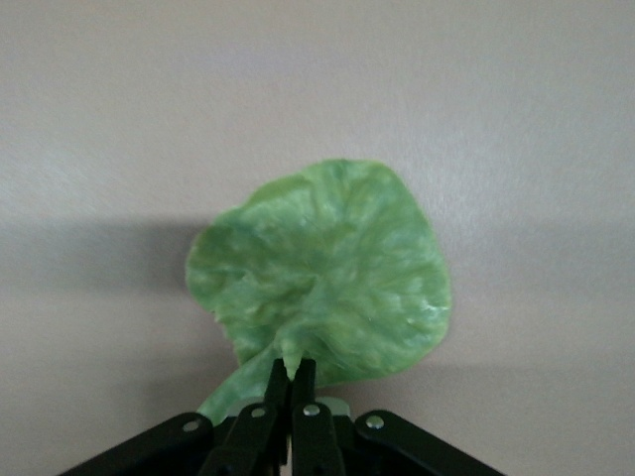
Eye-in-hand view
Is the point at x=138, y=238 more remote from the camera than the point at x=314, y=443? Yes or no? Yes.
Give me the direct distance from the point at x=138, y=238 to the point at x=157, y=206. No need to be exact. 16 mm.
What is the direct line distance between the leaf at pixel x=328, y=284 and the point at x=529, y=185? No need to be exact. 93 mm.
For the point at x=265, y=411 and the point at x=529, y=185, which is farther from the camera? The point at x=529, y=185.
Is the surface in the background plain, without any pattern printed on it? Yes, the background is a plain greyish-beige surface.
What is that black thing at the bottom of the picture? A robotic gripper
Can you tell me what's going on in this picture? A black two-fingered gripper is at the base of a green, lettuce-like leaf in front of a plain greyish surface.
